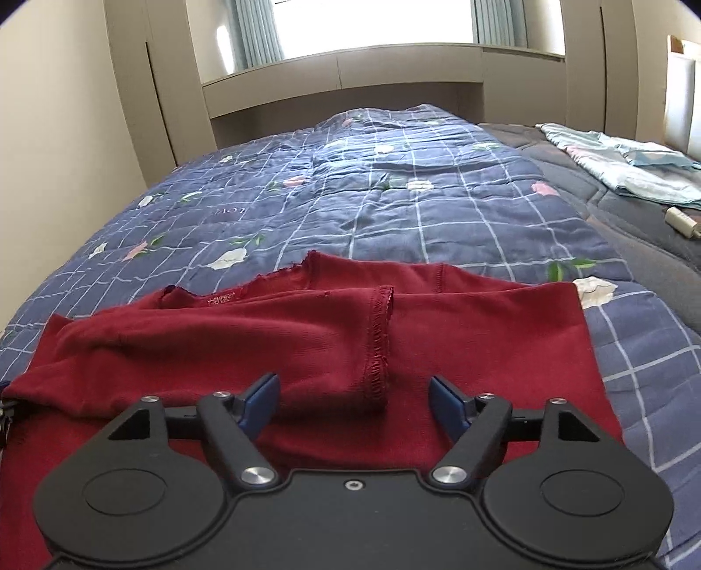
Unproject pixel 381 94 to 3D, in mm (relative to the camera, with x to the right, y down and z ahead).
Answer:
(127, -1016, 1379)

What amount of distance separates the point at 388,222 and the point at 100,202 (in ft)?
5.425

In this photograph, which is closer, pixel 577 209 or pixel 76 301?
pixel 76 301

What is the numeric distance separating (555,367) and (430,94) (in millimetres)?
1618

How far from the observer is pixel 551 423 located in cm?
7.3

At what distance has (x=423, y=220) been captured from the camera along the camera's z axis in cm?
32.8

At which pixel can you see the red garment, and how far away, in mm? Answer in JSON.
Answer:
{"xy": [332, 342], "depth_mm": 184}

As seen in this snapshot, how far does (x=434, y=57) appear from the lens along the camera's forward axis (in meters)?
1.155

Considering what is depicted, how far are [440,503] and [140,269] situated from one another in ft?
1.508

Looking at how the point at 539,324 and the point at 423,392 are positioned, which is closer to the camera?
the point at 423,392

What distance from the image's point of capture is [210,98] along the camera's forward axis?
130.8 centimetres

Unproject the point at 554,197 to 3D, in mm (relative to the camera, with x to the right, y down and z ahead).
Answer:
(239, -125, 329)

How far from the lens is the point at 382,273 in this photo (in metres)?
0.258

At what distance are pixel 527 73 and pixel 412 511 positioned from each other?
1754mm

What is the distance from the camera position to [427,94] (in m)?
1.356

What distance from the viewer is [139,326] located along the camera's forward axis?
0.716 feet

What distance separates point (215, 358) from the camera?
19.0 cm

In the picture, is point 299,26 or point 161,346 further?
point 299,26
